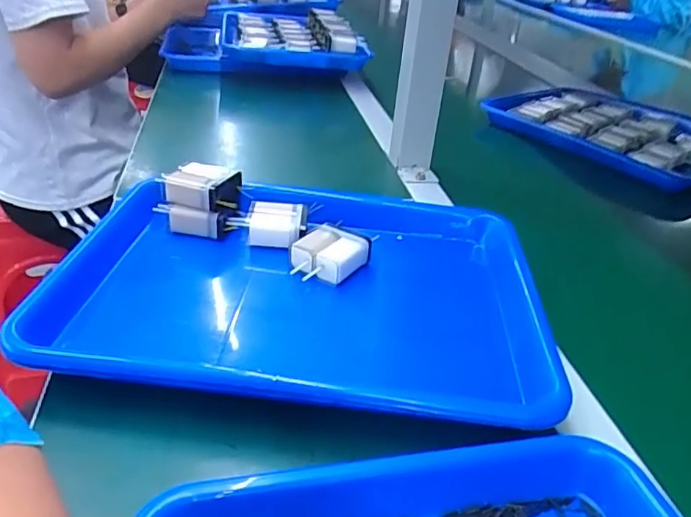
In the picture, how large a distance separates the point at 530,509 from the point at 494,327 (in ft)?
0.882

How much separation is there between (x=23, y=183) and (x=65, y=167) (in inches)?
2.86

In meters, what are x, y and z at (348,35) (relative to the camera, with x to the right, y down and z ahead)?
(0.004, -0.360, 0.928)

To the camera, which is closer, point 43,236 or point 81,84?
point 81,84

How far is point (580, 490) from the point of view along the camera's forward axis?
0.298 m

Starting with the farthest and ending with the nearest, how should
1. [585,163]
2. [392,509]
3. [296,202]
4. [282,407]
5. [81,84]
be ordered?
[81,84] > [585,163] > [296,202] > [282,407] > [392,509]

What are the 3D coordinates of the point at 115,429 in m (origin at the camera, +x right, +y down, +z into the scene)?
(-0.128, 0.095, 0.318)

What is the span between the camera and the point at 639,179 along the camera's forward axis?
703 mm

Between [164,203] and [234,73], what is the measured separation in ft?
1.794

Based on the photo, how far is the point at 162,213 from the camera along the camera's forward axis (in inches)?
19.23

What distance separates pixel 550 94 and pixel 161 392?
810 mm

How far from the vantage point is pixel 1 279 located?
1.095m

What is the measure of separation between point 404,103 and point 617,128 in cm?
35.1

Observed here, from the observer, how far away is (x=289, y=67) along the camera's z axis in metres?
0.926

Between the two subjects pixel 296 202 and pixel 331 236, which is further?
pixel 296 202

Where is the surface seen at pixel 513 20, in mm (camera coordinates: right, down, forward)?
(715, -1015, 2444)

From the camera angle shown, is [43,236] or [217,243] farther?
[43,236]

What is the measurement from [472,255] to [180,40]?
85.7 cm

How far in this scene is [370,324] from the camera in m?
0.577

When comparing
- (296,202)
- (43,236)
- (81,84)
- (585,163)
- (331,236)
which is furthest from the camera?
(43,236)

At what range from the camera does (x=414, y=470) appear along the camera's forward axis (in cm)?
27.9

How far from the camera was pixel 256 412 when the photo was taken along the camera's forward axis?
13.20 inches

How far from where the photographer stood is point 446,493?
0.934 ft
